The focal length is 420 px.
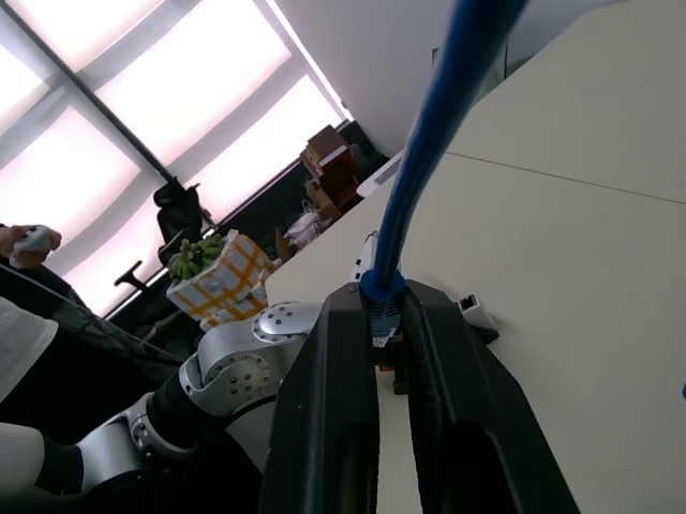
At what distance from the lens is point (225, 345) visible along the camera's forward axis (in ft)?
1.029

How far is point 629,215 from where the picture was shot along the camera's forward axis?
36.5 centimetres

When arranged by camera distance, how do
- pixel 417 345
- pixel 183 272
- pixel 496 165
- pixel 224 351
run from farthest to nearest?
1. pixel 183 272
2. pixel 496 165
3. pixel 224 351
4. pixel 417 345

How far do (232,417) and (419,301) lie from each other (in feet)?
1.013

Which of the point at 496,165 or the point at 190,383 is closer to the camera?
the point at 190,383

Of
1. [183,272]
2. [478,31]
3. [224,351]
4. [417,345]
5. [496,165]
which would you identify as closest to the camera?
[478,31]

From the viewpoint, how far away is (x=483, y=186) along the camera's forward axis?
0.557m

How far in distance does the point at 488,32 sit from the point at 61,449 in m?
0.387

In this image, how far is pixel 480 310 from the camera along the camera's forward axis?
34.3 cm

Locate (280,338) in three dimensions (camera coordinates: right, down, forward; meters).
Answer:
(-0.041, 0.062, 0.319)

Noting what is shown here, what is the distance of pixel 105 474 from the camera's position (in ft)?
1.031

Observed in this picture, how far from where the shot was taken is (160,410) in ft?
1.097

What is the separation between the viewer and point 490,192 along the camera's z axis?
539 millimetres

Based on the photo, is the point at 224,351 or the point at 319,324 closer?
the point at 319,324

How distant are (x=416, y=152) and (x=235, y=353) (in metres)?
0.275

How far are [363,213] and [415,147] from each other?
0.696m

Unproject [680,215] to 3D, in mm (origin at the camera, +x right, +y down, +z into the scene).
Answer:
(274, -32, 333)

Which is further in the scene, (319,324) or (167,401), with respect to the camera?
(167,401)

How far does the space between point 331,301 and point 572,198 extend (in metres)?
0.431

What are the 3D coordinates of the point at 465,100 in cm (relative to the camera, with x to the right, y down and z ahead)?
(1.7, -2.0, 5.6)

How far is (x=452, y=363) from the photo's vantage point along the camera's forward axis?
0.066 metres

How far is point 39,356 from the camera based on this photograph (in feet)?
2.801
